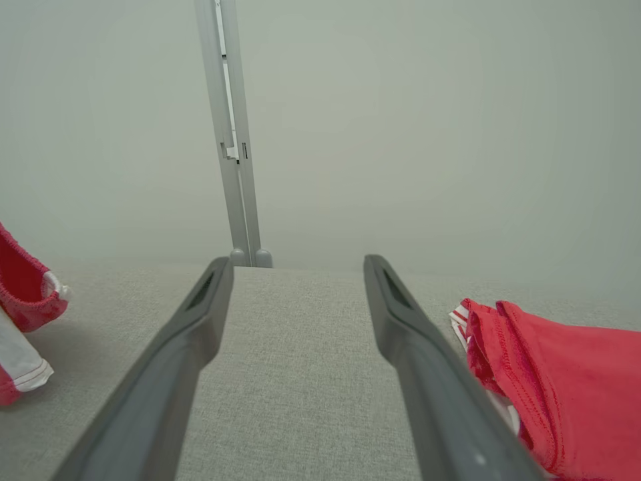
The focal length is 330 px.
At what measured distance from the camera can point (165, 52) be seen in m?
0.66

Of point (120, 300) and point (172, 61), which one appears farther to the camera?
point (172, 61)

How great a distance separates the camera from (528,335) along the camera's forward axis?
27.2 centimetres

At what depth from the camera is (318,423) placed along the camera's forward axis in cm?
25.0

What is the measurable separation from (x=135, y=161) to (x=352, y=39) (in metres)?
0.56

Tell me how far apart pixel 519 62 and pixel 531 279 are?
46.5 cm

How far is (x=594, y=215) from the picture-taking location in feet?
2.39

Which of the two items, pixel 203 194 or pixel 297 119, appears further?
pixel 203 194

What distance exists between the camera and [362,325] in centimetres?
35.6

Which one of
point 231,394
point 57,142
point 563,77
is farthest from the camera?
point 57,142

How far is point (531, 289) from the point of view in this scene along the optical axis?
1.453 ft

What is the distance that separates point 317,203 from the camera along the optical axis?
2.520ft

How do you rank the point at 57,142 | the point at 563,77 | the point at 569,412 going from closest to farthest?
the point at 569,412
the point at 563,77
the point at 57,142

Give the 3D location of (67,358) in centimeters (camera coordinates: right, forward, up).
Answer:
(-25.3, 30.2, -11.9)

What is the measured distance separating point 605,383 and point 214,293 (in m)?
0.29

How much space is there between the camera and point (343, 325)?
35.5 centimetres

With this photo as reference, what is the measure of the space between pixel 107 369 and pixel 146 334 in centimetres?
5.1

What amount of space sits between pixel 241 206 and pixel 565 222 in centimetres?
71.2

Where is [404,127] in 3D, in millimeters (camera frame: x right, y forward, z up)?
(170, 687, 228)

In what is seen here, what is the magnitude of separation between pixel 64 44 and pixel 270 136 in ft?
1.67

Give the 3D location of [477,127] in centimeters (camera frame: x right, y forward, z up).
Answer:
(30.7, 67.6, 22.3)

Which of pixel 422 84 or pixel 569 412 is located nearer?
pixel 569 412

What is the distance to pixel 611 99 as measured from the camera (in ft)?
2.09
